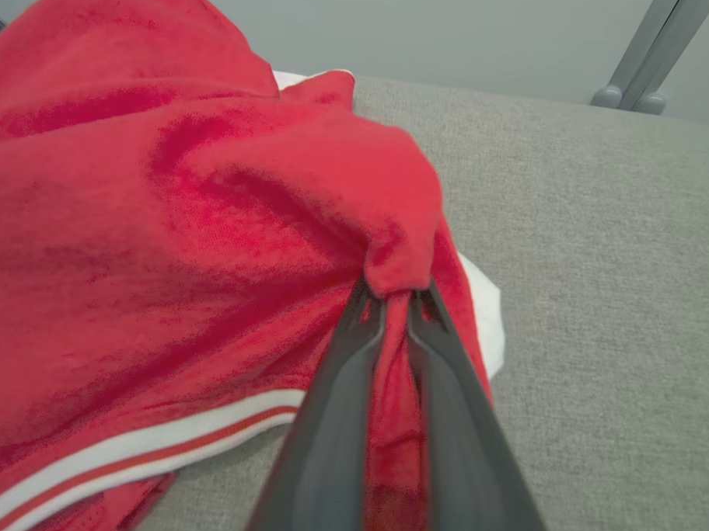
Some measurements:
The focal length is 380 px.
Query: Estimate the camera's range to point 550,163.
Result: 23.8 cm
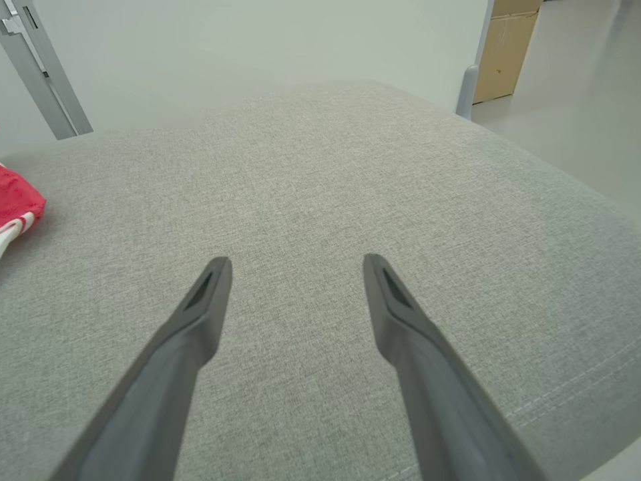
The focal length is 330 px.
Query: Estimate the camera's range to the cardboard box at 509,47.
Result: 136.6 cm
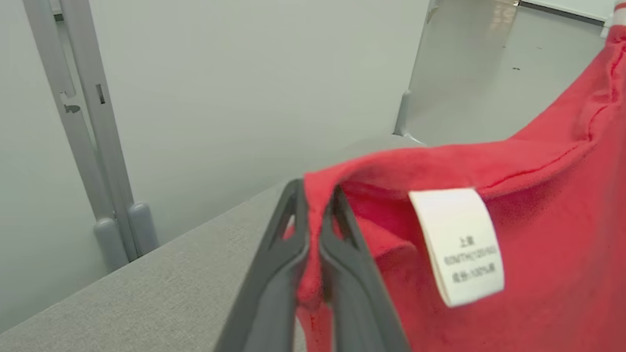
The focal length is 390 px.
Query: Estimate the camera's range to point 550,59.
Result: 243.7 cm
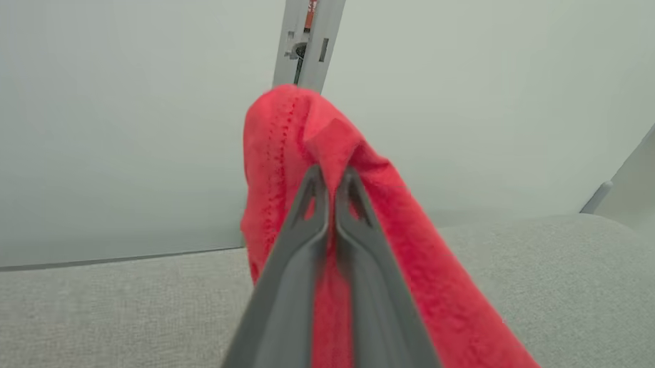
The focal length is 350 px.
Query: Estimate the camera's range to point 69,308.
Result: 25.6 cm
